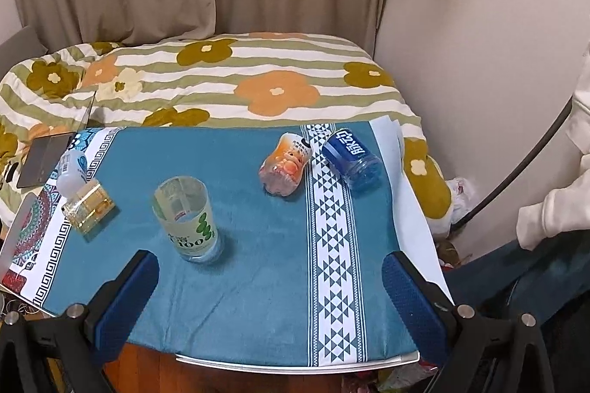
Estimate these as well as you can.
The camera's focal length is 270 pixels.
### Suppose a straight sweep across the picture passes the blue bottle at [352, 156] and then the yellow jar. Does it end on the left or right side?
Left.

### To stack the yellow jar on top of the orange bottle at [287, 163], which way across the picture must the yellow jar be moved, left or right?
Right.

